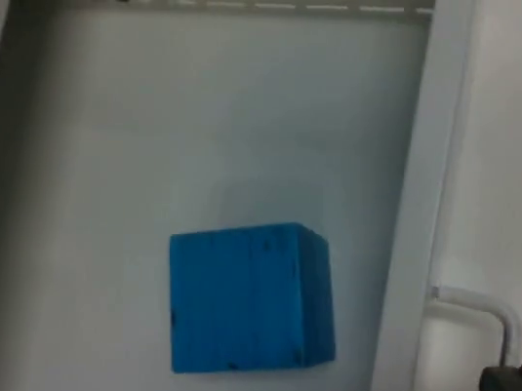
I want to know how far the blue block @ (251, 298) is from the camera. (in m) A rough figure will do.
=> 0.22 m
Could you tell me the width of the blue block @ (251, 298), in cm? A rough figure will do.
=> 7 cm
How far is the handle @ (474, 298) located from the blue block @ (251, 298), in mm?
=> 90 mm
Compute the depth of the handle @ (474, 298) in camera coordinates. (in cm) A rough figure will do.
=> 24 cm
